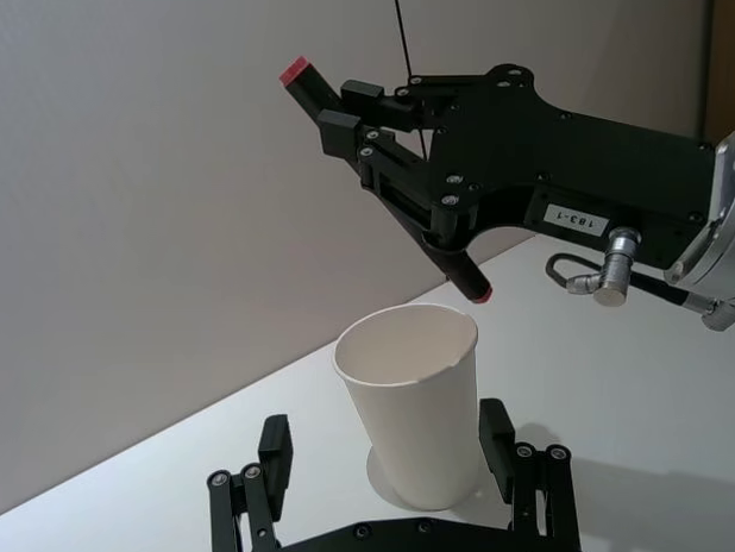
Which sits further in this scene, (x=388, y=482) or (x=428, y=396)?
(x=388, y=482)

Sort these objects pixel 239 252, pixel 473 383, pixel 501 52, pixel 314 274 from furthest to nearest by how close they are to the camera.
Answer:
pixel 501 52
pixel 314 274
pixel 239 252
pixel 473 383

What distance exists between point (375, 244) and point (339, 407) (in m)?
0.186

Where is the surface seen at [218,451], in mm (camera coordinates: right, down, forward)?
(-127, 149, 399)

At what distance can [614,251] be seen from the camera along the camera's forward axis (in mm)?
156

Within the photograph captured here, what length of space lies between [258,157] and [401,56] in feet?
0.610

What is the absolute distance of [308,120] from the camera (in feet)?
1.467

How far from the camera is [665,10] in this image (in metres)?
0.655

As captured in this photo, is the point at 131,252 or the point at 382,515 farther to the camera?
the point at 131,252

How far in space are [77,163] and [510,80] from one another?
1.075 feet

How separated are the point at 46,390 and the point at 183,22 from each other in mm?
321

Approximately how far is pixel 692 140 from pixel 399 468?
221 millimetres

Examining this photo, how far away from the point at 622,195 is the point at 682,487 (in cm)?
22.1

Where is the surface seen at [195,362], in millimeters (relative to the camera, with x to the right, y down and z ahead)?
(-162, 81, 442)

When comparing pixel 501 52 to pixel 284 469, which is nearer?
pixel 284 469

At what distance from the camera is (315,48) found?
1.423 feet

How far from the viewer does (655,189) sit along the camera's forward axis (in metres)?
0.158

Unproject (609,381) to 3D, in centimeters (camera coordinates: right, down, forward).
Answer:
(19.2, 8.4, 37.1)

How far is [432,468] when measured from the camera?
27.4cm

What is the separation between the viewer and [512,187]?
16.6 centimetres

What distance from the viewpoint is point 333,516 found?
0.316 m

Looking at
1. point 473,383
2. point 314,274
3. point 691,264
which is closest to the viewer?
point 691,264

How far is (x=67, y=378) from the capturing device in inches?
15.25
